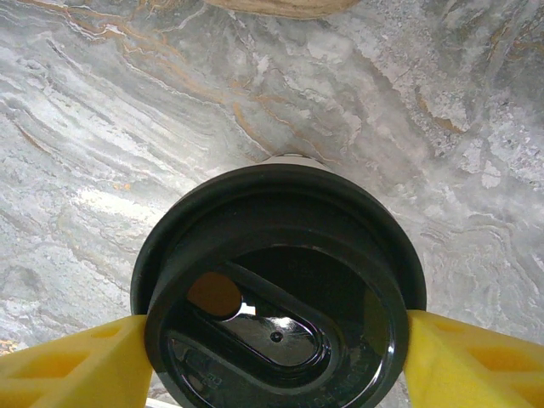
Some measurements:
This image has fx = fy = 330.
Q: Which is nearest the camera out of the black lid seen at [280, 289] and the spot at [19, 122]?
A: The black lid seen at [280, 289]
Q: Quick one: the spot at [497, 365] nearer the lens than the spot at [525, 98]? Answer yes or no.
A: Yes
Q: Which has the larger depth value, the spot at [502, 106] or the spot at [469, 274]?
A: The spot at [469, 274]
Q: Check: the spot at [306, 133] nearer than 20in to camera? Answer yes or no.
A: Yes
